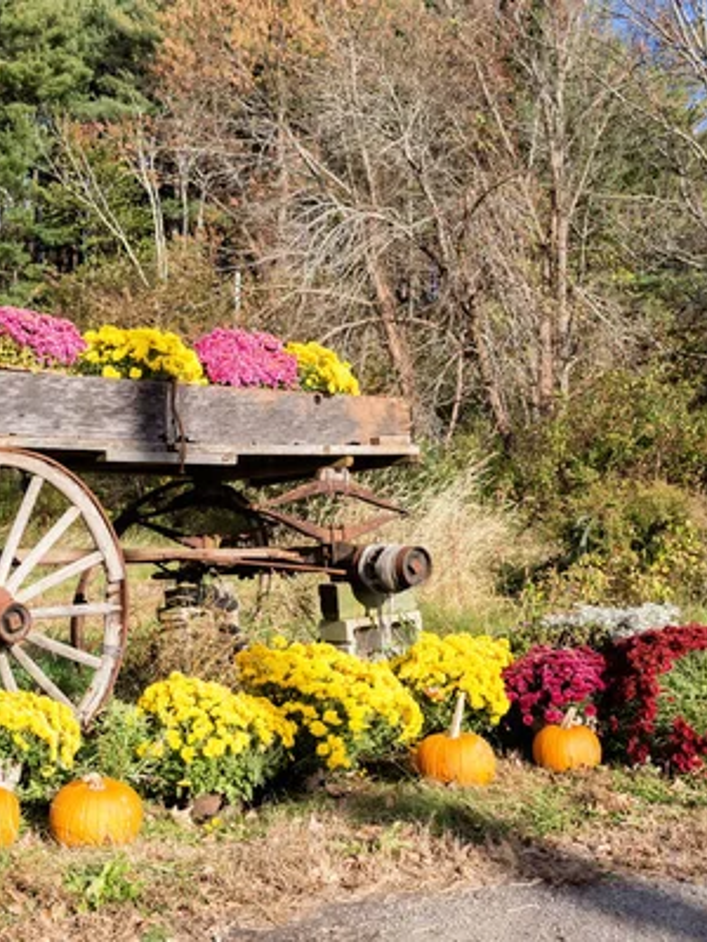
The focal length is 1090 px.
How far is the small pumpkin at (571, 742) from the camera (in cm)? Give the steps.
Edge pixels: (531, 745), (601, 745)
Physical size: about 29.9 cm
Apparent size = 601 - 531 = 70 px
Depth = focal length * physical size / apparent size = 1090 * 29.9 / 70 = 465.6 cm
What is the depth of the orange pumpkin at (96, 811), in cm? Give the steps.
Edge pixels: (48, 811), (144, 811)
Physical size: about 31.3 cm
Apparent size = 144 - 48 = 96 px
Depth = focal length * physical size / apparent size = 1090 * 31.3 / 96 = 355.4 cm
